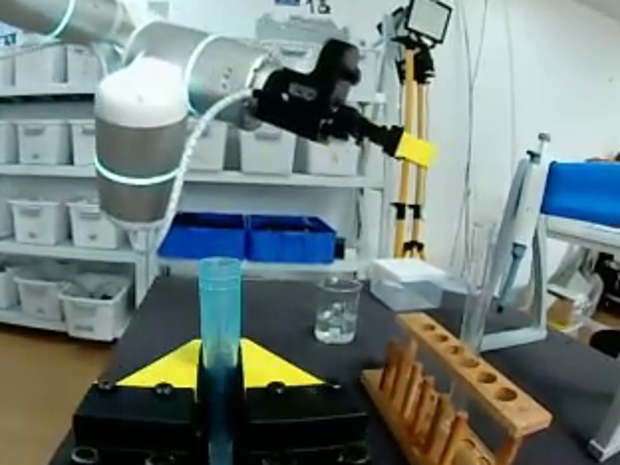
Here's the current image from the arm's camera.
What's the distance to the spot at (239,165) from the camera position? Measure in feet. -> roughly 6.5 ft
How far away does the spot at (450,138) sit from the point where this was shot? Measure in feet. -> roughly 8.9 ft
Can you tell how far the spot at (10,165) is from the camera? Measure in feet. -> roughly 5.6 ft
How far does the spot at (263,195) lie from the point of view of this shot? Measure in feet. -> roughly 8.3 ft
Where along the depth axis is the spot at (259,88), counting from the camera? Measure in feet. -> roughly 1.4 ft
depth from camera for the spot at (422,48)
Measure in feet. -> roughly 6.5 ft
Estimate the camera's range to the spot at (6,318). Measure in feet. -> roughly 6.0 ft
